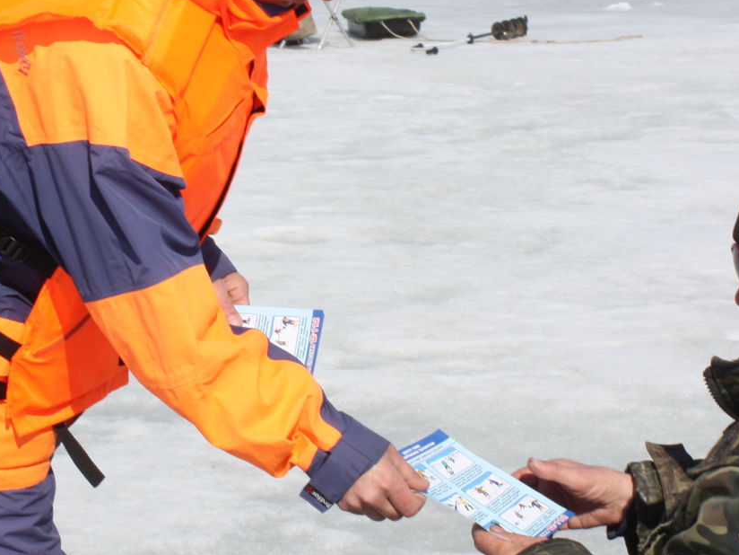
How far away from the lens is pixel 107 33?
1804mm

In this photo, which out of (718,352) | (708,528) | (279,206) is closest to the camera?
(708,528)

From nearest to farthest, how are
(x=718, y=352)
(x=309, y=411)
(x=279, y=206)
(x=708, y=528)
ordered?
(x=708, y=528), (x=309, y=411), (x=718, y=352), (x=279, y=206)

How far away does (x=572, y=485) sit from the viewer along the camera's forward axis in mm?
2079

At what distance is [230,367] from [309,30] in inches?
326

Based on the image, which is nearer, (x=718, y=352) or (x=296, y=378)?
(x=296, y=378)

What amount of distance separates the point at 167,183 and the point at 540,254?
11.2 feet

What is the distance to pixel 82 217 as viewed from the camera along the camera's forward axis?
1.77 metres

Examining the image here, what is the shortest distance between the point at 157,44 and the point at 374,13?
800 cm

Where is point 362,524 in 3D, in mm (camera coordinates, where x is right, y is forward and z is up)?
(-16, 3354, -539)

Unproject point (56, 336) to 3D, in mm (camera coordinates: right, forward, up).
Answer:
(-417, 2020, -78)

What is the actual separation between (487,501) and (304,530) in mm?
1380

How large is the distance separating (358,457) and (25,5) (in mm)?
689

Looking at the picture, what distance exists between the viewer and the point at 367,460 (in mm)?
1924

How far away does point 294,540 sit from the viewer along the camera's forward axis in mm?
3265

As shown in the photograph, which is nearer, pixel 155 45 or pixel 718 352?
pixel 155 45

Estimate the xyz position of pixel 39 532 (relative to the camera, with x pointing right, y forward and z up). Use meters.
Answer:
(-0.46, 2.14, -0.36)

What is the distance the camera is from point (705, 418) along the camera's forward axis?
3.83m

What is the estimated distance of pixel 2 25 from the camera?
1.80m

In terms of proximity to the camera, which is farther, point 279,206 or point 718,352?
point 279,206

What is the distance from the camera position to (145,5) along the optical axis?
1.83 m

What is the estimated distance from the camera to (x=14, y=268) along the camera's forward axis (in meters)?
1.98

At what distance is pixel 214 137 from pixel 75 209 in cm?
29
